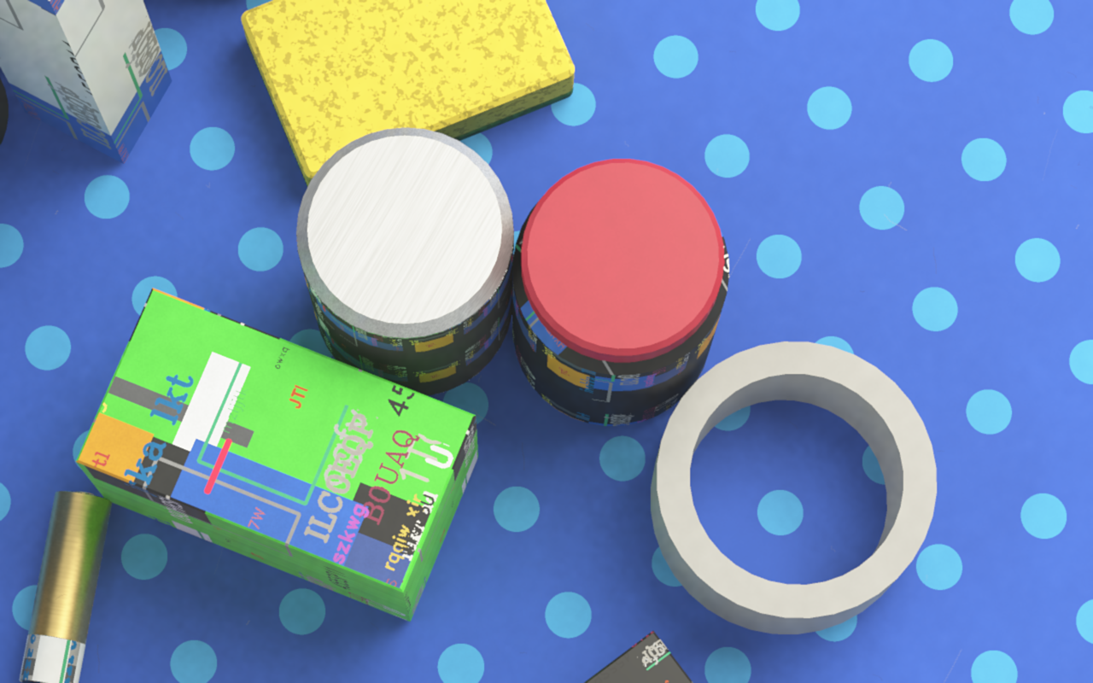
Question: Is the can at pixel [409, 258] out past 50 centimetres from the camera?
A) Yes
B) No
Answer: A) Yes

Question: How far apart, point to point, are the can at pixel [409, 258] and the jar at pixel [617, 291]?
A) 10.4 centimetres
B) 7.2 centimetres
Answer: B) 7.2 centimetres

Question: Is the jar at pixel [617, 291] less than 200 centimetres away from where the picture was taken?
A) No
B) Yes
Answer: B) Yes

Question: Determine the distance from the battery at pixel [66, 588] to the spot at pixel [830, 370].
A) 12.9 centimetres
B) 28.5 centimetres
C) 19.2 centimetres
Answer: B) 28.5 centimetres

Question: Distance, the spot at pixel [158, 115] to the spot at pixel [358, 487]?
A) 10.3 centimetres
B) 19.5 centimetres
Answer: B) 19.5 centimetres

